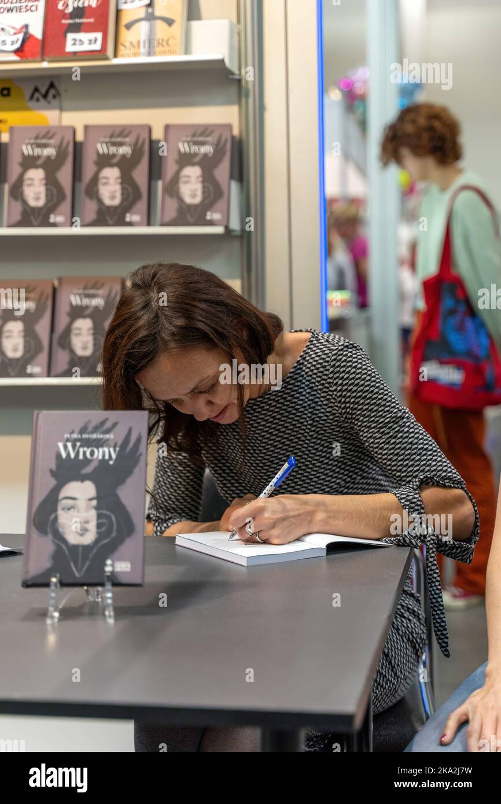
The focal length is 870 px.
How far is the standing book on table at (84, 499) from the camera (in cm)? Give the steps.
Edge pixels: (84, 411), (84, 586)
True size ≈ 24.9 cm
Size in the image = 586 − 411 = 175 px
Distance = focal length × true size ÷ size in the image = 870 × 24.9 ÷ 175 = 123.8 cm
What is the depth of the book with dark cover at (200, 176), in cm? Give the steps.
Edge pixels: (196, 124), (196, 226)
True size ≈ 32.5 cm
Size in the image = 226 − 124 = 102 px
Distance = focal length × true size ÷ size in the image = 870 × 32.5 ÷ 102 = 277.2 cm
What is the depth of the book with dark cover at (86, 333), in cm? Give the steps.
Edge pixels: (89, 277), (83, 378)
True size ≈ 33.7 cm
Size in the image = √((89 − 83)² + (378 − 277)²) = 101 px
Distance = focal length × true size ÷ size in the image = 870 × 33.7 ÷ 101 = 290.3 cm
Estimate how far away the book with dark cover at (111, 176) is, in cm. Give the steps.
Edge pixels: (116, 125), (114, 226)
True size ≈ 33.3 cm
Size in the image = √((116 − 114)² + (226 − 125)²) = 101 px
Distance = focal length × true size ÷ size in the image = 870 × 33.3 ÷ 101 = 286.8 cm
